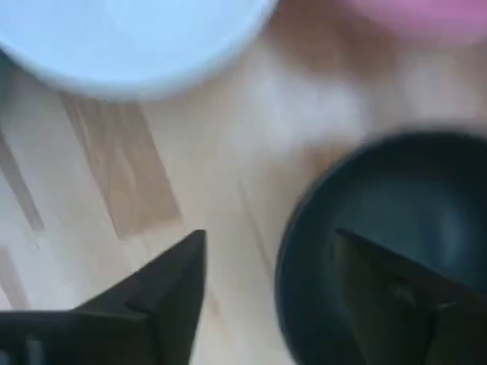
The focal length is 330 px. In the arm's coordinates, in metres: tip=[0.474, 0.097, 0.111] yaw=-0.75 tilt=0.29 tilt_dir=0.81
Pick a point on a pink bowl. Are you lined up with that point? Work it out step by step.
Pink bowl: pixel (467, 20)
Spot straight below the gripper: (252, 199)
Offset right in the image ≈ 0.099 m
Offset up in the image ≈ 0.093 m
Image right, in the arm's axes = (cos(yaw), sin(yaw)) = (cos(-0.75), sin(-0.75)) = (0.732, -0.682)
Image up, in the arm's axes = (-sin(yaw), cos(yaw)) = (0.682, 0.732)
Move = offset right * image right + offset up * image up = 0.099 * (0.732, -0.682) + 0.093 * (0.682, 0.732) = (0.136, 0.001) m
New position = tip + move = (0.474, 0.097) + (0.136, 0.001) = (0.610, 0.098) m
Length of the move = sqrt(0.136^2 + 0.001^2) = 0.136 m
Lined up (within 0.02 m)? 0.136 >= 0.02, so no
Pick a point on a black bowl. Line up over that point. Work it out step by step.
Black bowl: pixel (433, 193)
Spot straight below the gripper: (252, 199)
Offset right in the image ≈ 0.124 m
Offset up in the image ≈ 0.005 m
Image right, in the arm's axes = (cos(yaw), sin(yaw)) = (cos(-0.75), sin(-0.75)) = (0.732, -0.682)
Image up, in the arm's axes = (-sin(yaw), cos(yaw)) = (0.682, 0.732)
Move = offset right * image right + offset up * image up = 0.124 * (0.732, -0.682) + 0.005 * (0.682, 0.732) = (0.094, -0.081) m
New position = tip + move = (0.474, 0.097) + (0.094, -0.081) = (0.568, 0.016) m
Length of the move = sqrt(0.094^2 + (-0.081)^2) = 0.124 m
Lined up to begin with (within 0.02 m)? 0.124 >= 0.02, so no
